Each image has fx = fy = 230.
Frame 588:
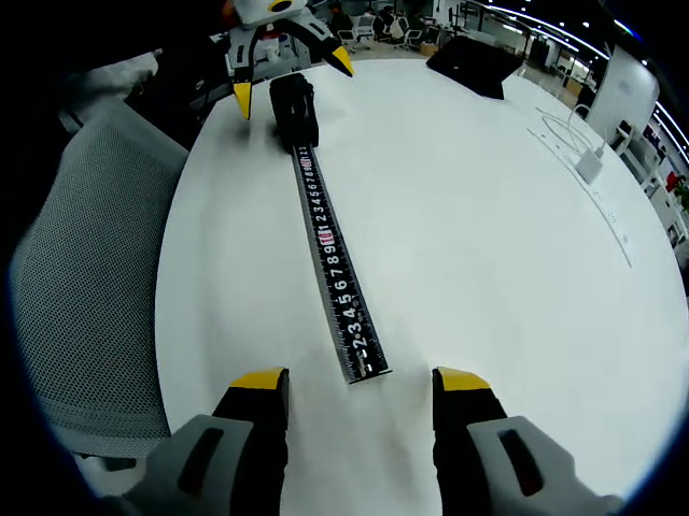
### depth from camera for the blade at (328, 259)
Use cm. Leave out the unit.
16.3

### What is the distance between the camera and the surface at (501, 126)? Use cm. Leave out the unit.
26.4

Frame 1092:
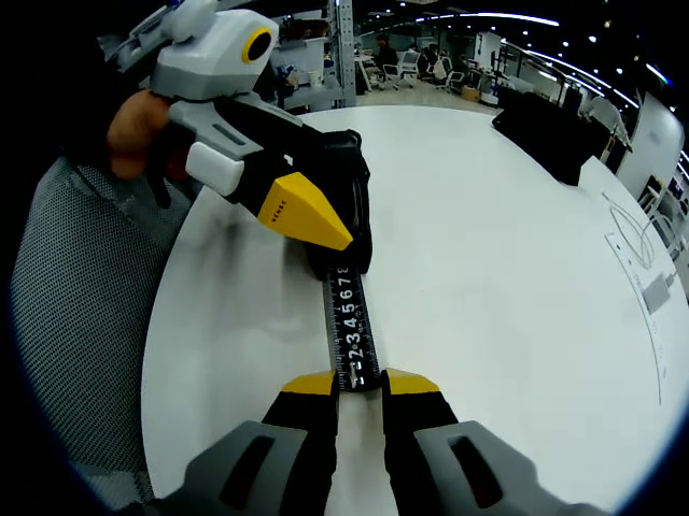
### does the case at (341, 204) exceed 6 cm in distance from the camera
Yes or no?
yes

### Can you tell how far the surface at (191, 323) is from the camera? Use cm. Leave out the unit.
14.8

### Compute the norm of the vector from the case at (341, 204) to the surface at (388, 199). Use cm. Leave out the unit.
10.3

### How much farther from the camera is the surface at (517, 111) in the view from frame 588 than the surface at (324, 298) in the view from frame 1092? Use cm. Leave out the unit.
15.0

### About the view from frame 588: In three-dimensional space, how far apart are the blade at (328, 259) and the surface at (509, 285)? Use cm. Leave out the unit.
14.4

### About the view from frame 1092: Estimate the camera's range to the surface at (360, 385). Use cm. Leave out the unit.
10.9

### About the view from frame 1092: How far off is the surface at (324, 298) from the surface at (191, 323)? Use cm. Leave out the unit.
11.4

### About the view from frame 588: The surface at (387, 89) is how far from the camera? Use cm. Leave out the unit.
32.0

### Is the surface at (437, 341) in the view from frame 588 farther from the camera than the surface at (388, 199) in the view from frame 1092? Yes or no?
no

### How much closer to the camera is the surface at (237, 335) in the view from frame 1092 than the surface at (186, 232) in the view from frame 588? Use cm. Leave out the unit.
5.6

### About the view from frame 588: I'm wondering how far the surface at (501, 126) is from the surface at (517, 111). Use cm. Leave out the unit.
15.7

